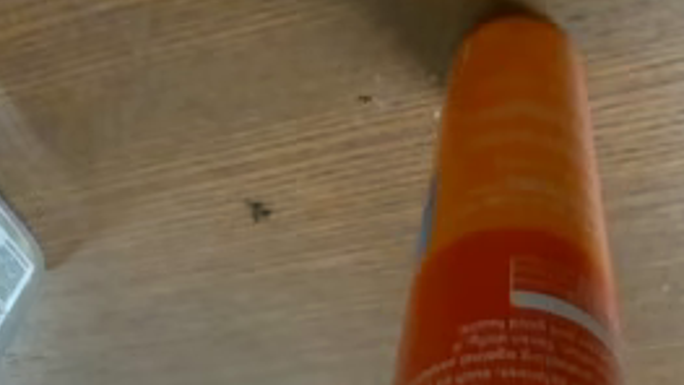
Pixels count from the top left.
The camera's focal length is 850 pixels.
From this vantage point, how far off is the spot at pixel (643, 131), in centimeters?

About 17.6 centimeters.

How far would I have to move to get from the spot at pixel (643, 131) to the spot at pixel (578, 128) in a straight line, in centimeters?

About 5.7 centimeters.

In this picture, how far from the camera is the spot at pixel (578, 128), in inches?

About 5.0 inches.

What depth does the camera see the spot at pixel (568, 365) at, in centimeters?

About 8.2 centimeters.

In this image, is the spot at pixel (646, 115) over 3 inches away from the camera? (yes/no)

Yes.

